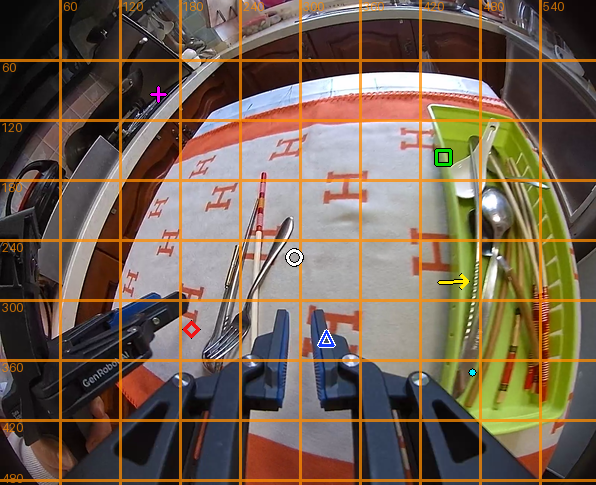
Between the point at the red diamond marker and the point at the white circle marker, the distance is 14.2 centimeters.
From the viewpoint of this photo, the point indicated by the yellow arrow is 14.6 centimeters away.
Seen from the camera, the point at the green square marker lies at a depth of 15.4 centimeters.
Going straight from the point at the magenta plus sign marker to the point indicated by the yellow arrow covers 120.7 centimeters.
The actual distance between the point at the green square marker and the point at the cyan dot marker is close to 17.6 centimeters.
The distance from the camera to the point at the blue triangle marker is 9.4 centimeters.
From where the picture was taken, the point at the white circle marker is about 21.7 centimeters away.
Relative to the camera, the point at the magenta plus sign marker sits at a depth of 69.0 centimeters.
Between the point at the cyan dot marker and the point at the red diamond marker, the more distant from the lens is the point at the red diamond marker.
